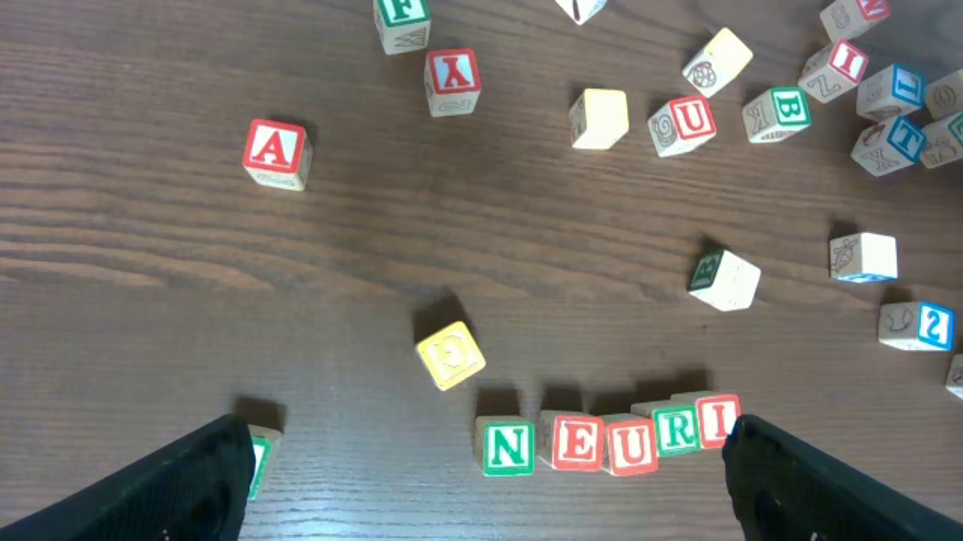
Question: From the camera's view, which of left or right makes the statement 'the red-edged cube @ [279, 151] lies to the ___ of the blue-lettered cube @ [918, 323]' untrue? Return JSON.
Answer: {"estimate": "right"}

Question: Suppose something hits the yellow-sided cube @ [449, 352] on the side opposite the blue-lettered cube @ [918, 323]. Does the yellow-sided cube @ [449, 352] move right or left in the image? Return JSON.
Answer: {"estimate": "right"}

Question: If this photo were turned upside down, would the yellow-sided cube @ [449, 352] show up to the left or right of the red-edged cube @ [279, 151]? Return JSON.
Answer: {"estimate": "left"}

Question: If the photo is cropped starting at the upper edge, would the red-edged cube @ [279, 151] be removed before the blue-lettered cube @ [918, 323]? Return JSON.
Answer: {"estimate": "yes"}

